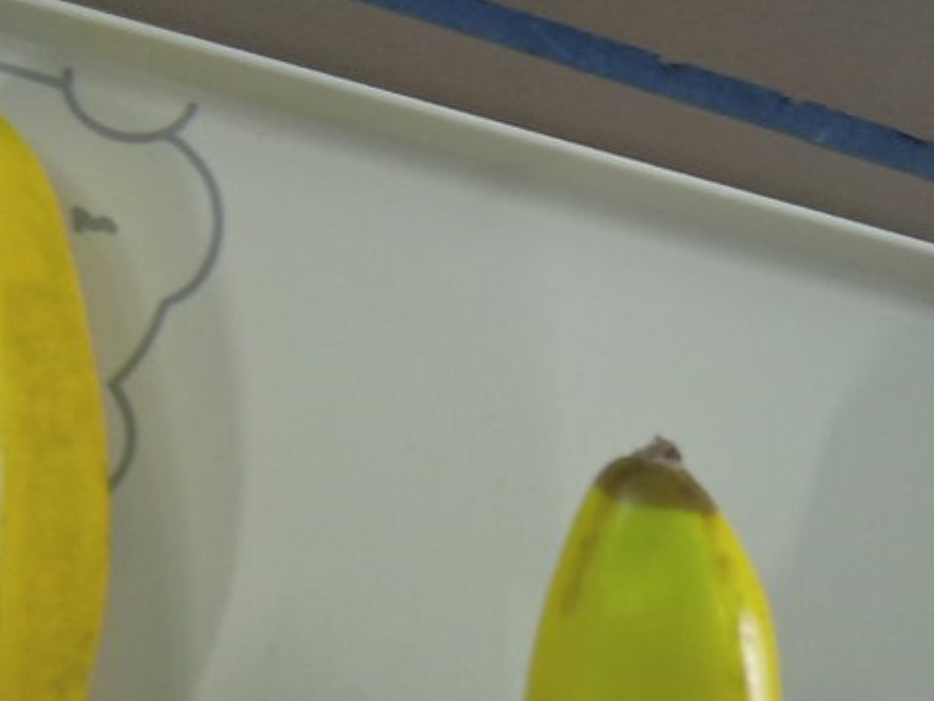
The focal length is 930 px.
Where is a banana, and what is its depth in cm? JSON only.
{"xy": [654, 676], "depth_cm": 12.3}
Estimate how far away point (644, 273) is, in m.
0.21
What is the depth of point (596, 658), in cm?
12.5
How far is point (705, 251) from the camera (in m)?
0.21
